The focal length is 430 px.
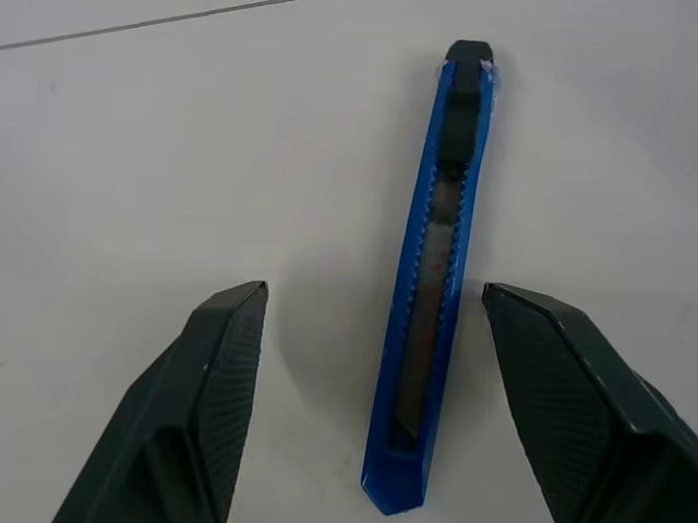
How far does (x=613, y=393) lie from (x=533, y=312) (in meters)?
0.02

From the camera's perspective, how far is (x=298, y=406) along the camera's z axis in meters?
0.11

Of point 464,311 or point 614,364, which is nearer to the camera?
point 614,364

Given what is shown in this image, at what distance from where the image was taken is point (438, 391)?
0.10m

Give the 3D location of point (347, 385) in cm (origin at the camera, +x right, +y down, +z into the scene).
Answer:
(0.0, 3.1, 10.7)

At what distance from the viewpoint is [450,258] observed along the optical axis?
10.2 centimetres

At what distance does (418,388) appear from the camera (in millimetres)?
95

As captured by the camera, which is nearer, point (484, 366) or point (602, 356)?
point (602, 356)

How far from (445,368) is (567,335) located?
3.3 cm

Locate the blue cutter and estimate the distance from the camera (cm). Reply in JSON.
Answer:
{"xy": [433, 283], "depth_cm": 10.1}

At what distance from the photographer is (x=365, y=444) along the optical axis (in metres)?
0.10

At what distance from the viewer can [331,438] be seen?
103 mm

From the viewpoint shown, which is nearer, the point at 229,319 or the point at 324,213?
the point at 229,319

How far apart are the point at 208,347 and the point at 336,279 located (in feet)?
0.17

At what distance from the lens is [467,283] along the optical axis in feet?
0.36

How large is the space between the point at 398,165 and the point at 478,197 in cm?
2.4

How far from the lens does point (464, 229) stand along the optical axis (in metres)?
0.10

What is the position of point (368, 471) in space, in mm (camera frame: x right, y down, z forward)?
(4, 45, 92)
